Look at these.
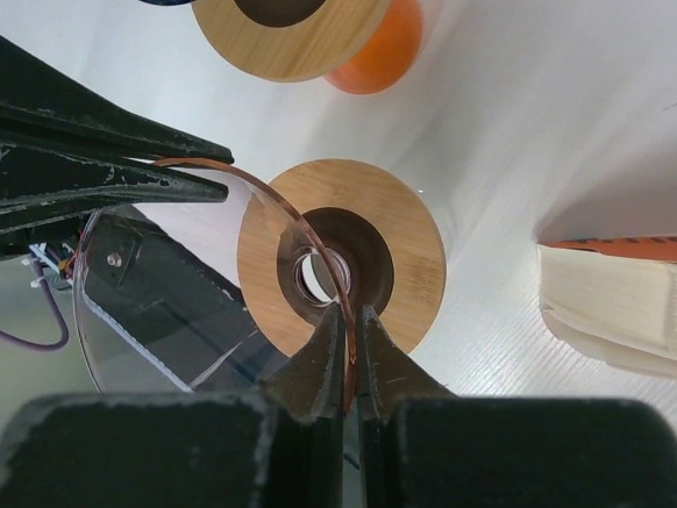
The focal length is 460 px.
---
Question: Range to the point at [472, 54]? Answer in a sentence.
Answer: The point at [472, 54] is at a depth of 13.2 inches.

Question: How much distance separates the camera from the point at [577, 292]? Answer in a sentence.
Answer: The depth at the point at [577, 292] is 11.1 inches.

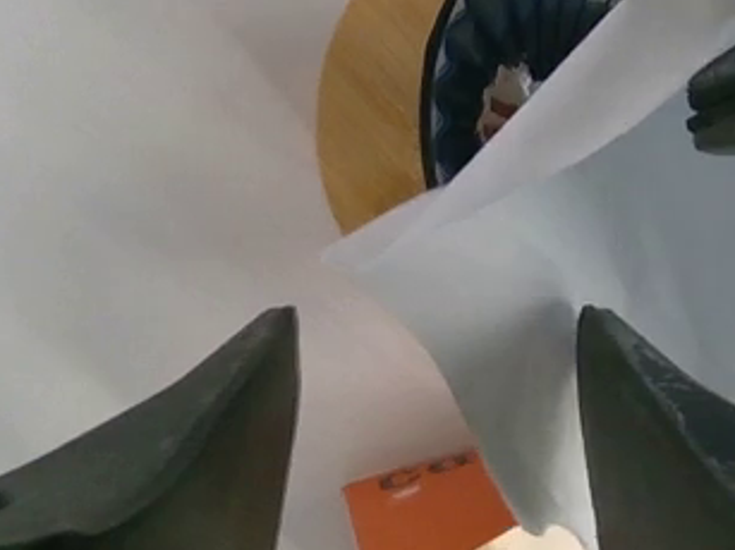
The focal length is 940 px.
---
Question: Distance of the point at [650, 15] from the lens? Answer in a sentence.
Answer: From where the picture was taken, the point at [650, 15] is about 4.9 inches away.

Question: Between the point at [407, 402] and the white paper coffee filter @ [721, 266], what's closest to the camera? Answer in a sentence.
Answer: Out of the point at [407, 402] and the white paper coffee filter @ [721, 266], closest to the camera is the white paper coffee filter @ [721, 266].

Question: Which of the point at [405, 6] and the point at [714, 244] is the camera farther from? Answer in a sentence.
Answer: Between the point at [405, 6] and the point at [714, 244], the object deeper in the scene is the point at [405, 6].

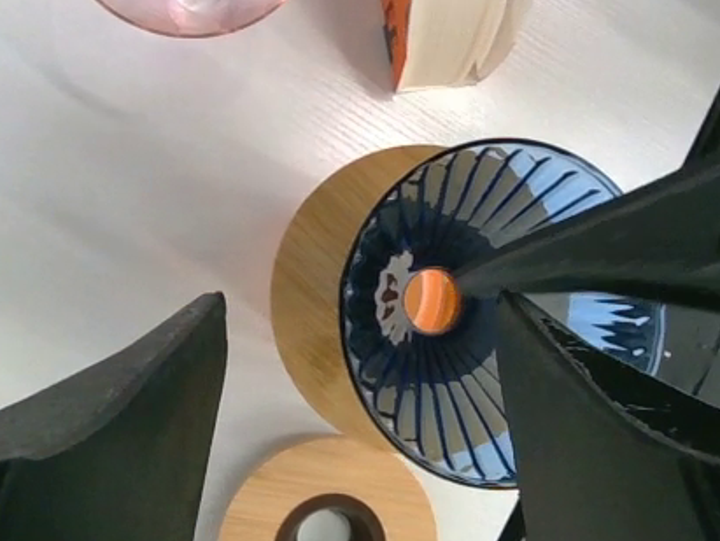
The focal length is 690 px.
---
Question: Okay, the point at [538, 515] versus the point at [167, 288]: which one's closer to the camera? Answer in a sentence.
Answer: Between the point at [167, 288] and the point at [538, 515], the nearer to the camera turns out to be the point at [538, 515].

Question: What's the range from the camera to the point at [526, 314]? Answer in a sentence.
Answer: The range from the camera to the point at [526, 314] is 5.1 inches.

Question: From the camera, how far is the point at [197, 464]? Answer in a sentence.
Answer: From where the picture was taken, the point at [197, 464] is about 5.1 inches away.

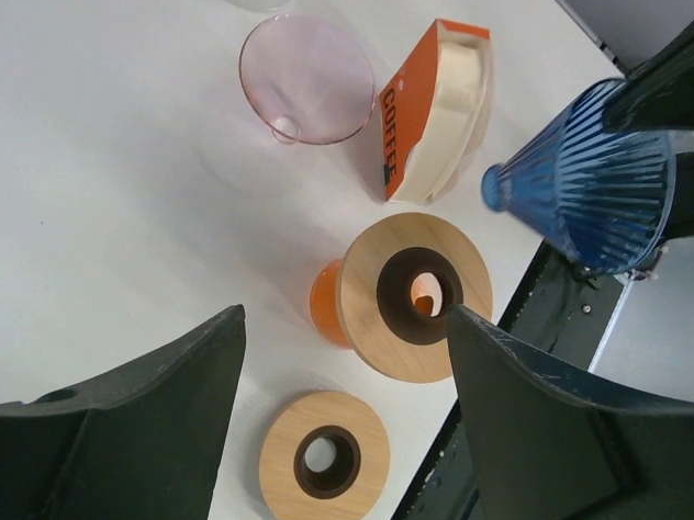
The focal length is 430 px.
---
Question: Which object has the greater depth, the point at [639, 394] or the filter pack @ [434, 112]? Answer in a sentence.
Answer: Looking at the point at [639, 394] and the filter pack @ [434, 112], the one further back is the filter pack @ [434, 112].

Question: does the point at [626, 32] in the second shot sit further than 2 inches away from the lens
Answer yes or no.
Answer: Yes

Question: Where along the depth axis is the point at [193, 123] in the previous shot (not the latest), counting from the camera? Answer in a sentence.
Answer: The distance from the camera to the point at [193, 123] in the previous shot (not the latest) comes out to 15.3 inches.

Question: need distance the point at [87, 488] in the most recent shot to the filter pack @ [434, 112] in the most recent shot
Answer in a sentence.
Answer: The real-world distance between the point at [87, 488] in the most recent shot and the filter pack @ [434, 112] in the most recent shot is approximately 14.7 inches.

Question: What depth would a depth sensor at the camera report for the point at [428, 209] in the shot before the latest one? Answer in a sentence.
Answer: The range from the camera to the point at [428, 209] in the shot before the latest one is 8.0 inches.

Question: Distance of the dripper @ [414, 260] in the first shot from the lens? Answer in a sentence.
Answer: The distance from the camera to the dripper @ [414, 260] in the first shot comes out to 9.1 inches.

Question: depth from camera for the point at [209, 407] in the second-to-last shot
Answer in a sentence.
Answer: The point at [209, 407] in the second-to-last shot appears at a camera distance of 5.5 inches.

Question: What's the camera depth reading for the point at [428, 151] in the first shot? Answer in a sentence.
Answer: The distance between the lens and the point at [428, 151] in the first shot is 14.2 inches.

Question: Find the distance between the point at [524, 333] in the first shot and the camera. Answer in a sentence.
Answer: The depth at the point at [524, 333] in the first shot is 13.9 inches.

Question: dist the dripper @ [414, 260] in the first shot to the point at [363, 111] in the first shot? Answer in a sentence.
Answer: The point at [363, 111] in the first shot lies at a distance from the dripper @ [414, 260] in the first shot of about 7.4 inches.

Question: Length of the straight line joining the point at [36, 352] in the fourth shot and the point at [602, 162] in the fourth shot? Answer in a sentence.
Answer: The distance of the point at [36, 352] in the fourth shot from the point at [602, 162] in the fourth shot is about 16.4 inches.

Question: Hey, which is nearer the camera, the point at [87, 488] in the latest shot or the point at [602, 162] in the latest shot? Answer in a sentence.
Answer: Comparing how far the point at [87, 488] in the latest shot and the point at [602, 162] in the latest shot are from the camera, the nearer is the point at [87, 488] in the latest shot.

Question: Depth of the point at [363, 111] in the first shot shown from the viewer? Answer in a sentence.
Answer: In camera coordinates, the point at [363, 111] in the first shot shown has a depth of 14.7 inches.

